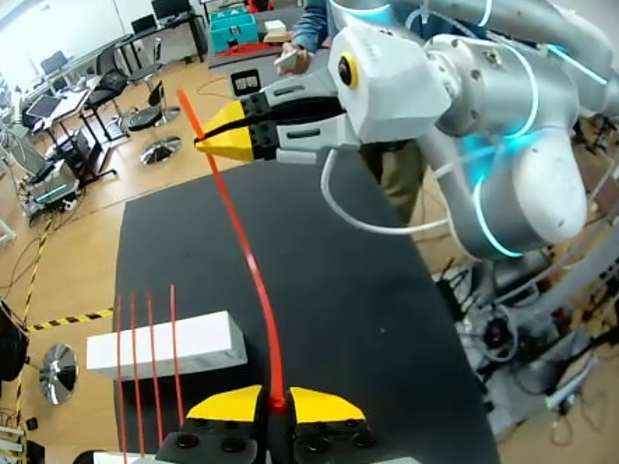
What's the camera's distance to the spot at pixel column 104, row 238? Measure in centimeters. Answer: 171.5 centimeters
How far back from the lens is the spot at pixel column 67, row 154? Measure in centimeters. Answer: 188.8 centimeters
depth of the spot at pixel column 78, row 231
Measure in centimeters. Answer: 177.1 centimeters
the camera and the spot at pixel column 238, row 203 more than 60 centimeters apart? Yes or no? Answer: yes
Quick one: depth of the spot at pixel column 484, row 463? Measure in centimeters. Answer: 33.7 centimeters
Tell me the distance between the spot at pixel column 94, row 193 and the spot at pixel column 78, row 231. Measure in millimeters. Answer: 411 millimeters
